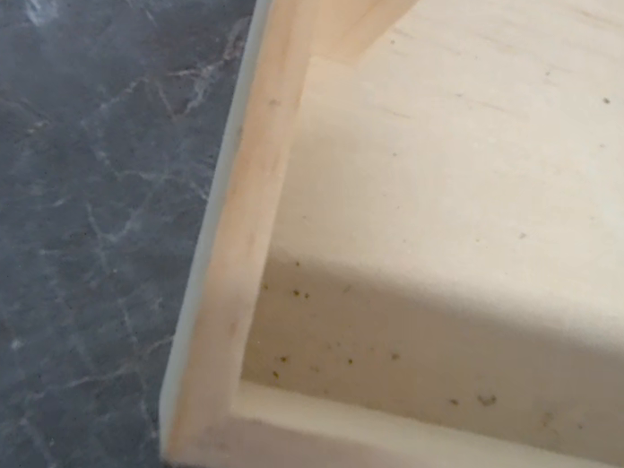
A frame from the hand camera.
**Give the 3D distance separating the spot at <623, 79> and the spot at <556, 178>.**
Around 2.9 centimeters.

**Give the depth of the spot at <496, 237> relative to the camera.**
Around 12.6 centimeters.

**Estimate how far from the lens the spot at <123, 429> is.**
Around 10.7 centimeters.

